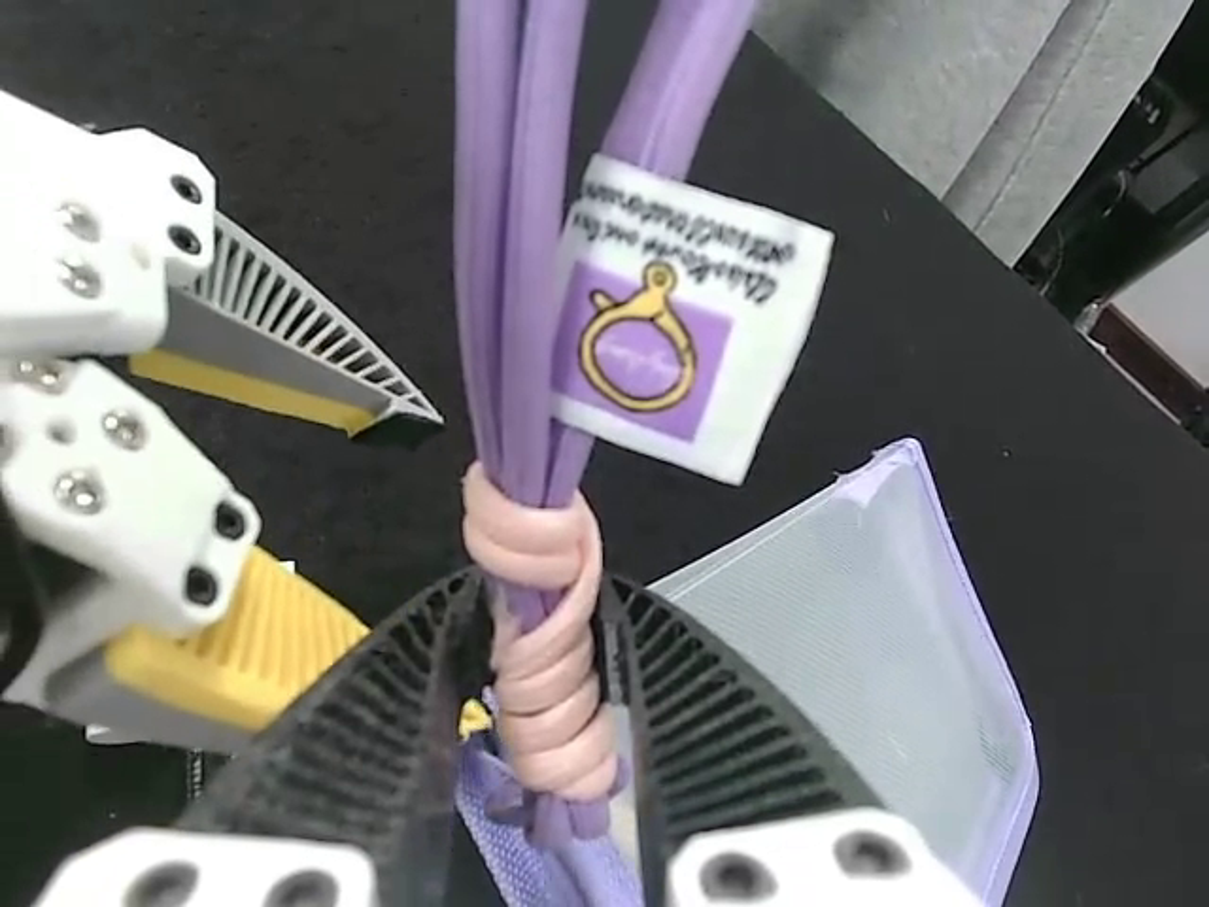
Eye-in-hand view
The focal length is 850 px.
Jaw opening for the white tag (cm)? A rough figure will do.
3 cm.

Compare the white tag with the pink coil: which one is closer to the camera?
The white tag.

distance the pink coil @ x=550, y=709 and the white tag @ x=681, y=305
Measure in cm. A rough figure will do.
6 cm.

